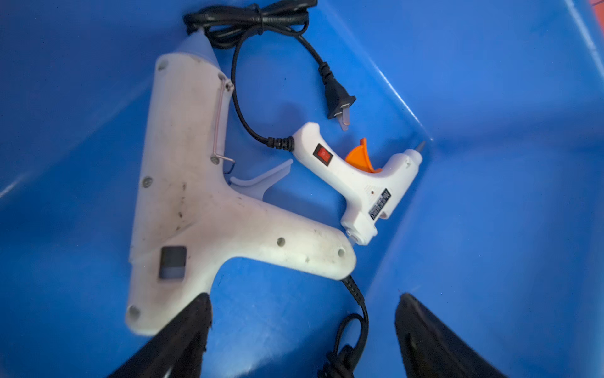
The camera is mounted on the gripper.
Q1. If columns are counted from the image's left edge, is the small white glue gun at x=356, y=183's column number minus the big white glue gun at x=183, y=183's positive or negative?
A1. positive

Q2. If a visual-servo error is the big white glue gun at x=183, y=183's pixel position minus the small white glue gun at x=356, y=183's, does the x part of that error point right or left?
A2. left

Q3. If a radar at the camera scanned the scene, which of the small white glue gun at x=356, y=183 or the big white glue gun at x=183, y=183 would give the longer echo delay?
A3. the small white glue gun

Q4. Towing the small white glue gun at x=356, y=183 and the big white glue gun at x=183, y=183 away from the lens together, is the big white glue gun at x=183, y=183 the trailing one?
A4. yes

